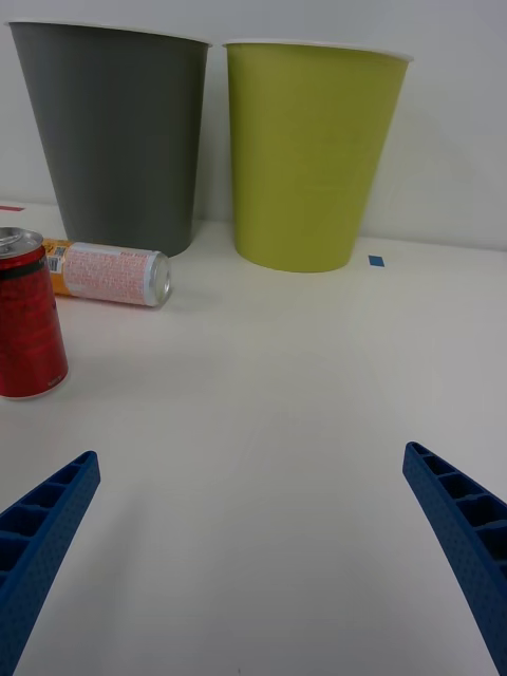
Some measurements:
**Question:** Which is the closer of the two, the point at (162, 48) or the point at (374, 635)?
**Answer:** point at (374, 635)

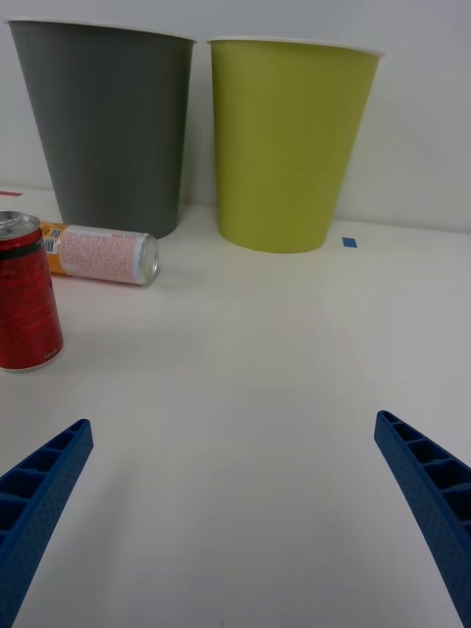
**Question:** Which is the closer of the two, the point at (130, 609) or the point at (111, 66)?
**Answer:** point at (130, 609)

